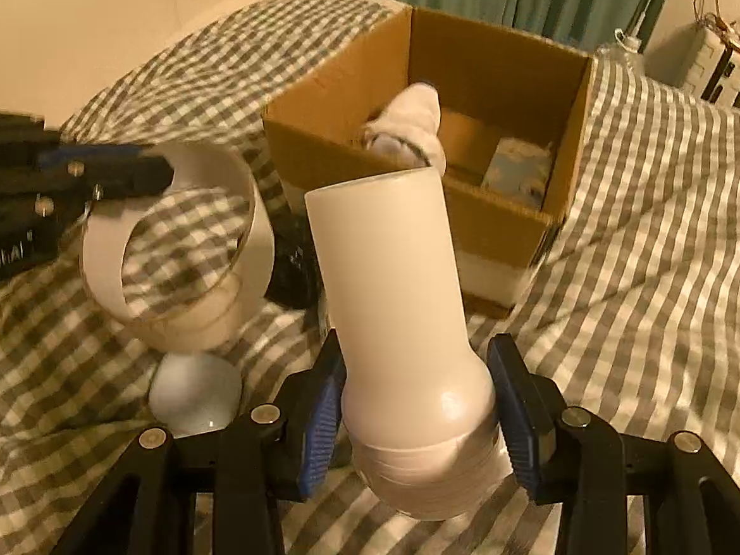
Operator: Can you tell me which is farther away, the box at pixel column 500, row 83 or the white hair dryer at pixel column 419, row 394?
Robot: the box
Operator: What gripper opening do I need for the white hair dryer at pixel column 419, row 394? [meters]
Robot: about 0.030 meters
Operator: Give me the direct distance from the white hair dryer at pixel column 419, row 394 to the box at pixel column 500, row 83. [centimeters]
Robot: about 33.5 centimeters
